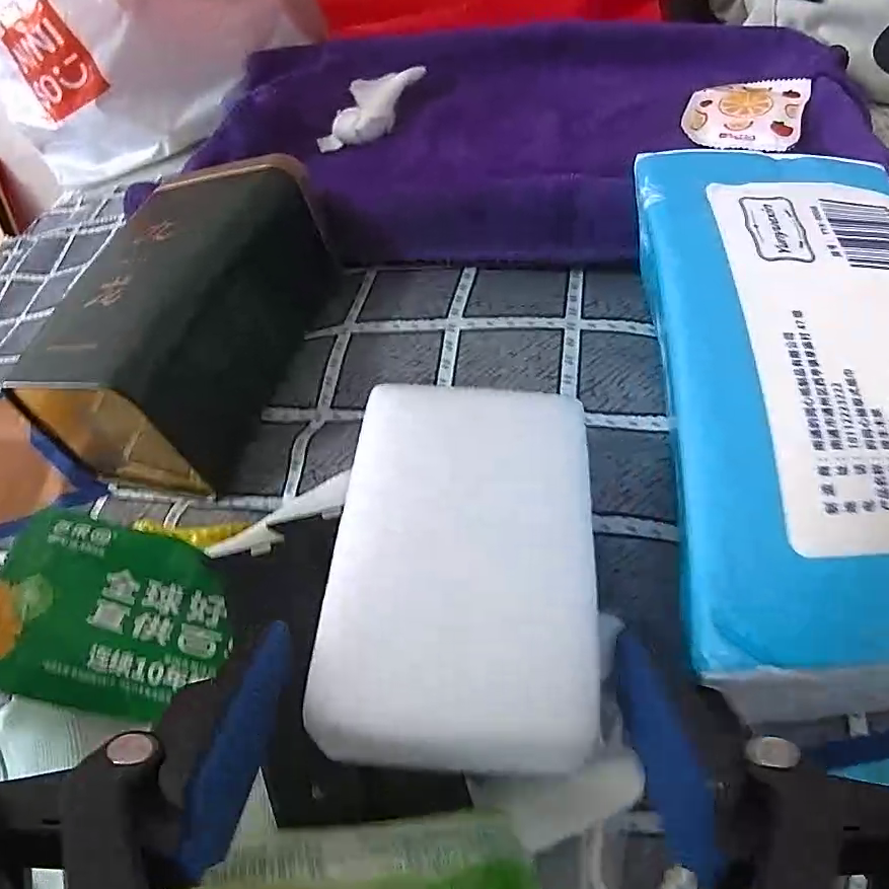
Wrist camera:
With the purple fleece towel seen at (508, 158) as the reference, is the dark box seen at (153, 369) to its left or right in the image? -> left
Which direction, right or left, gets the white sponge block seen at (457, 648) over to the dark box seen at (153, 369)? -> left
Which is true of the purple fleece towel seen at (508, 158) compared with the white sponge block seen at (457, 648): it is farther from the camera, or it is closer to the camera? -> farther
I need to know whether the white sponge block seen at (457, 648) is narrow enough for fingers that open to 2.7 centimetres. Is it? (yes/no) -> no
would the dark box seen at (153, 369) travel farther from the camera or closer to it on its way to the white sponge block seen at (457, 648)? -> closer
